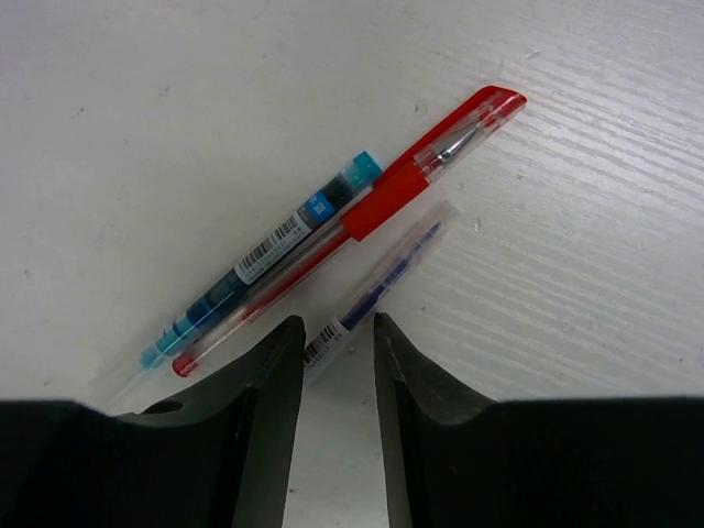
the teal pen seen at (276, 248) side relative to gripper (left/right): left
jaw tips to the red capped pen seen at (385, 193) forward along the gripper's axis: 1.0 in
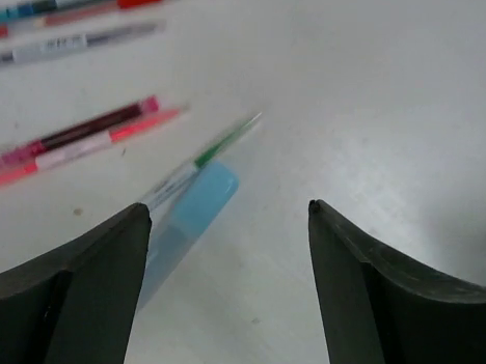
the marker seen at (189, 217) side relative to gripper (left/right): left
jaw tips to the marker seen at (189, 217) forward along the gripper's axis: 1.9 in
